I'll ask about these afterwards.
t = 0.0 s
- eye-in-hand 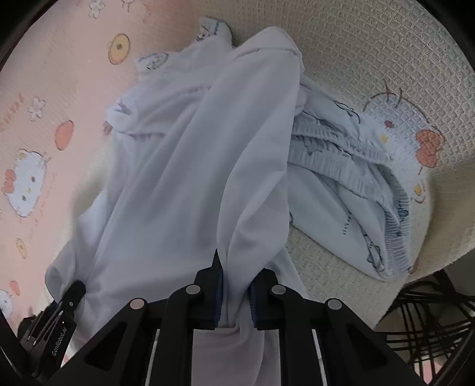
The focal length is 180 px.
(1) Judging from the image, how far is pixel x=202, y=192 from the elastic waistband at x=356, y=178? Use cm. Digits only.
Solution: 11.3
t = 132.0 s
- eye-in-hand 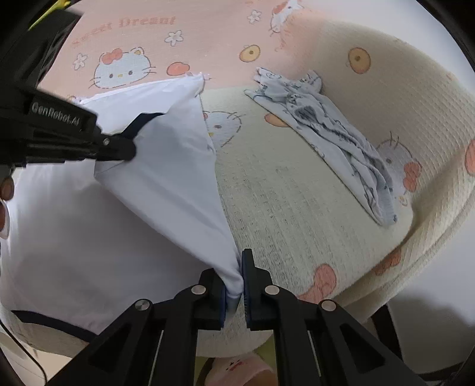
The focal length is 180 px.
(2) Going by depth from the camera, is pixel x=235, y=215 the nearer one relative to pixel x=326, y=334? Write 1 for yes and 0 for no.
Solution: 0
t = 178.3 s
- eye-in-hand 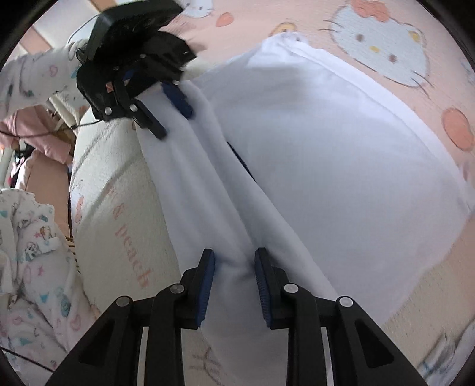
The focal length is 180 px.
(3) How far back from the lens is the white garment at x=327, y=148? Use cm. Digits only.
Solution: 14.0
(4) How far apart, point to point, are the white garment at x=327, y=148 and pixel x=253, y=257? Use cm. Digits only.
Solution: 10.8
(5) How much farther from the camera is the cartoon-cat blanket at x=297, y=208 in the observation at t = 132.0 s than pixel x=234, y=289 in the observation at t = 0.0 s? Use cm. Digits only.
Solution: 7.2
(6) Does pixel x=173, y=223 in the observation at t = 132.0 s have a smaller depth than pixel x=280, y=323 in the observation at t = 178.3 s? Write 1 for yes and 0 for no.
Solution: 0
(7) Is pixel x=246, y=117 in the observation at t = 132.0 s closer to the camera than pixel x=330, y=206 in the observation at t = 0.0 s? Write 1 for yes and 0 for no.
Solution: 0
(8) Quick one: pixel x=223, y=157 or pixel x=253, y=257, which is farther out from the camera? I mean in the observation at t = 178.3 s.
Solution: pixel x=223, y=157
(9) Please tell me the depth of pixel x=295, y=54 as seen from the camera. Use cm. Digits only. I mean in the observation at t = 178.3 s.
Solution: 19.2
